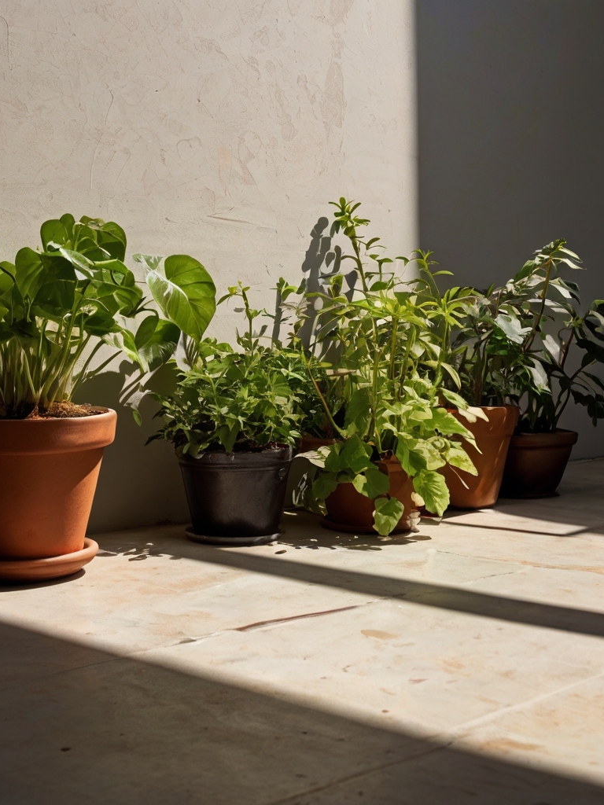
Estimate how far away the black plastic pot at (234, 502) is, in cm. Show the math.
Edges: (178, 461), (291, 461)
Real span ≈ 32.1 cm
Span in the image = 291 - 178 = 113 px
Focal length ≈ 980 px
Distance from the camera = focal length · real span / span in the image = 980 · 32.1 / 113 = 278.4 cm
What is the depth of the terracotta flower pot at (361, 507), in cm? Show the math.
Edges: (325, 506), (420, 507)
Real span ≈ 28.2 cm
Span in the image = √((420 - 325)² + (507 - 506)²) = 95 px
Distance from the camera = focal length · real span / span in the image = 980 · 28.2 / 95 = 290.9 cm
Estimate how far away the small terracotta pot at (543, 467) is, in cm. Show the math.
Edges: (499, 495), (576, 433)
Real span ≈ 36.1 cm
Span in the image = √((576 - 499)² + (495 - 433)²) = 99 px
Distance from the camera = focal length · real span / span in the image = 980 · 36.1 / 99 = 357.4 cm
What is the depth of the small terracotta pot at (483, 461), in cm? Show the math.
Edges: (484, 406), (468, 507)
Real span ≈ 34.5 cm
Span in the image = √((484 - 468)² + (507 - 406)²) = 102 px
Distance from the camera = focal length · real span / span in the image = 980 · 34.5 / 102 = 331.5 cm
